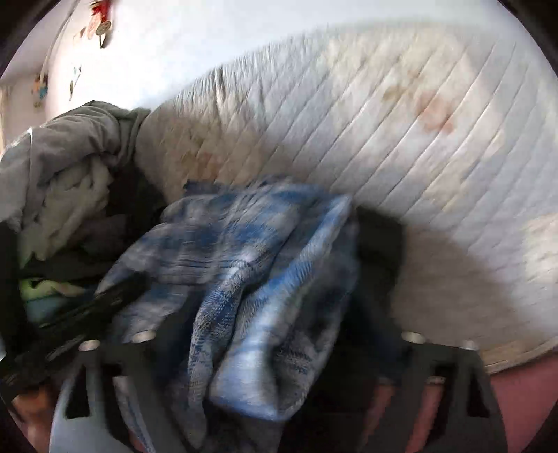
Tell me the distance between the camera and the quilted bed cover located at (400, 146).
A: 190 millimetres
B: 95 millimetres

A

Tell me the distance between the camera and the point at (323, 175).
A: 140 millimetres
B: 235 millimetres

B

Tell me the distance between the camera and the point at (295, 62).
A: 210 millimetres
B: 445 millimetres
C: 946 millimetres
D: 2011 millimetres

A

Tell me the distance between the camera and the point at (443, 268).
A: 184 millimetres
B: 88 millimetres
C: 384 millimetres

A

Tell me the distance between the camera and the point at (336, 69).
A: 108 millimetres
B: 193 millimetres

B

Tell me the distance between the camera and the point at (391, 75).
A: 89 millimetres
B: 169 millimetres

B

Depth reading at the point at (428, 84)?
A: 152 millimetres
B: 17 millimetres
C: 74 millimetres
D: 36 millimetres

A

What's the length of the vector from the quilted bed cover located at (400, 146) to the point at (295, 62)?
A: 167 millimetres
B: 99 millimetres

A

